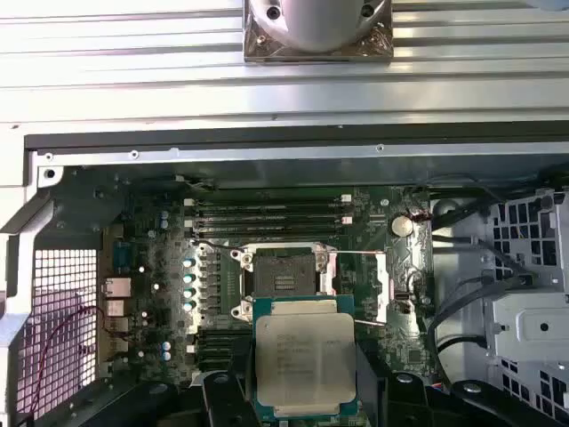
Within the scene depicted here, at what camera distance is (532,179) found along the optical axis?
1.059 feet

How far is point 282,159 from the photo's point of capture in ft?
0.660

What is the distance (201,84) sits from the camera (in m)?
0.377

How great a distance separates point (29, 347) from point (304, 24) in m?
0.347

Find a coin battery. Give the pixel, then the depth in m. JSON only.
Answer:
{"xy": [402, 225], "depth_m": 0.335}

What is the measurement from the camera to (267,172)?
28.4 centimetres

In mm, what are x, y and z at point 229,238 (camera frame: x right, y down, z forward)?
(-51, 21, 343)

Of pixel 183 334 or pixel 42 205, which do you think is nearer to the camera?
pixel 42 205

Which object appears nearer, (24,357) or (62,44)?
(24,357)

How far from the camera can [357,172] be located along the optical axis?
0.289 m

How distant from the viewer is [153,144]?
0.652ft

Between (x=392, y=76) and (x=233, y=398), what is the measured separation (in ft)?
1.200

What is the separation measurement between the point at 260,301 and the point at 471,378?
29.6 centimetres

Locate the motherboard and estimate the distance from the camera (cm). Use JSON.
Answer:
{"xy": [152, 268], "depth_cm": 34.2}

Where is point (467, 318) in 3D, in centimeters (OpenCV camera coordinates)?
(18.2, 10.0, 34.6)

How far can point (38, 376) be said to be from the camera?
0.231 metres

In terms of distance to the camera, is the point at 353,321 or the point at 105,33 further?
the point at 105,33

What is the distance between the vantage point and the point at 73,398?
0.268 metres

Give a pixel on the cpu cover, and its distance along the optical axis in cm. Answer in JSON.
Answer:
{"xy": [360, 286], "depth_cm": 33.7}

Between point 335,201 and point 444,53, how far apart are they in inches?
8.19
